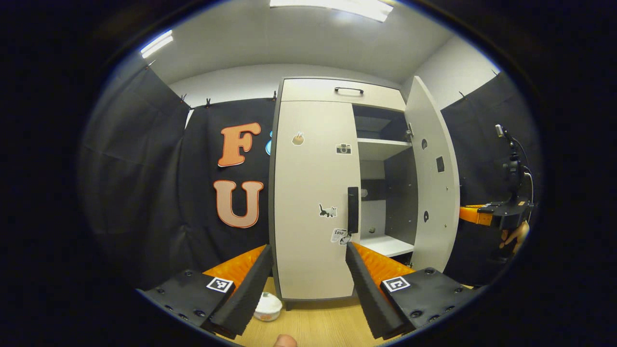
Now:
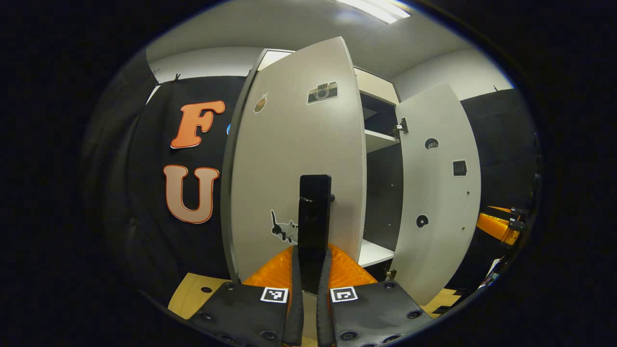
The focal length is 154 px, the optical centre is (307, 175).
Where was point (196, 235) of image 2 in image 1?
[244, 237]
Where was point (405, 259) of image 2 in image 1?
[420, 251]
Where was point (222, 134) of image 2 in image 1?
[262, 152]
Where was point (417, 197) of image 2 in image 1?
[423, 195]
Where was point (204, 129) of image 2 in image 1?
[246, 149]
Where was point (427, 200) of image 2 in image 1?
[432, 197]
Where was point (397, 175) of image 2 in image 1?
[410, 177]
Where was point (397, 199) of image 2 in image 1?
[411, 198]
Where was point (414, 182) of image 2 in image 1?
[422, 183]
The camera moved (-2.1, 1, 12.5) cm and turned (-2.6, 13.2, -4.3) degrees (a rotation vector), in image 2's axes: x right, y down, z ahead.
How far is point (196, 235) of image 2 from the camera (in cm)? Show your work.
Match in image 1: (244, 237)
Lens distortion: too large to triangulate
Depth ≈ 52.8 cm
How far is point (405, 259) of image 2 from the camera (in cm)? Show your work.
Match in image 1: (420, 251)
Lens distortion: too large to triangulate
Depth ≈ 30.4 cm
